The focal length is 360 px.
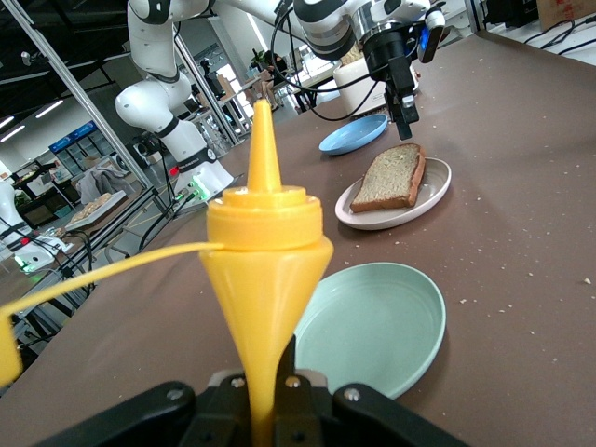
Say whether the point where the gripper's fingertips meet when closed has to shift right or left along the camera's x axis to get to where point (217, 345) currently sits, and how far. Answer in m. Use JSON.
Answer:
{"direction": "left", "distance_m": 0.107}

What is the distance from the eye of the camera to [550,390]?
0.883 feet

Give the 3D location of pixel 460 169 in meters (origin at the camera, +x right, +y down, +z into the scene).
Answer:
(0.268, -0.093, 0.601)

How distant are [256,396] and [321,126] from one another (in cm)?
127.7

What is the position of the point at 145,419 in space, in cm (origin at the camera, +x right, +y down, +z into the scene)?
(-4.2, 5.3, 9.8)

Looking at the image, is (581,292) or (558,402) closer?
(558,402)

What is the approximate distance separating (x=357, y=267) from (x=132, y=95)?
81.3cm

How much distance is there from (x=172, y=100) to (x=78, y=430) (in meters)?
1.069

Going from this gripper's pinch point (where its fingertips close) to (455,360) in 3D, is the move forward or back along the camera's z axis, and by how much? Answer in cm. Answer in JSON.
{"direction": "forward", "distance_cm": 16.0}

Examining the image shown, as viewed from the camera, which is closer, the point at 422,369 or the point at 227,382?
the point at 227,382

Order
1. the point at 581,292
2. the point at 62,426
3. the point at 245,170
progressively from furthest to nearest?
1. the point at 245,170
2. the point at 62,426
3. the point at 581,292

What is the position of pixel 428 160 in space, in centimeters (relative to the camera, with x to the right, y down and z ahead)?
(22.2, -11.2, 62.3)

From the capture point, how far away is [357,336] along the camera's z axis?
1.294 feet

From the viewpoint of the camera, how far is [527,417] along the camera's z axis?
0.262 metres

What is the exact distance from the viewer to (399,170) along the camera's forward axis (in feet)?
2.026

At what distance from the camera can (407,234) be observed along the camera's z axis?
51.9 centimetres

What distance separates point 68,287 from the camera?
9.8 cm

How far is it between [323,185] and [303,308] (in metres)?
0.717

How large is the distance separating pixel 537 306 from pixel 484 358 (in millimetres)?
73

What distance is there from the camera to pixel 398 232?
534mm

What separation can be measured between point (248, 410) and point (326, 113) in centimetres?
146.2

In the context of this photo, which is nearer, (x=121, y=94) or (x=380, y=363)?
(x=380, y=363)

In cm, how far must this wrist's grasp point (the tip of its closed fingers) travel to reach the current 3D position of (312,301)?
30.1

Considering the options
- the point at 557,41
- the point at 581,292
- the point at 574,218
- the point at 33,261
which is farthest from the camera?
the point at 33,261

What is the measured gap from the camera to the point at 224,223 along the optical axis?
0.110m

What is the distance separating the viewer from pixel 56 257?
1492mm

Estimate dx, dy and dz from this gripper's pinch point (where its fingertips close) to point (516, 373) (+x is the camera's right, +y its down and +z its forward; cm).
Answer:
(18.6, 6.1, 12.7)
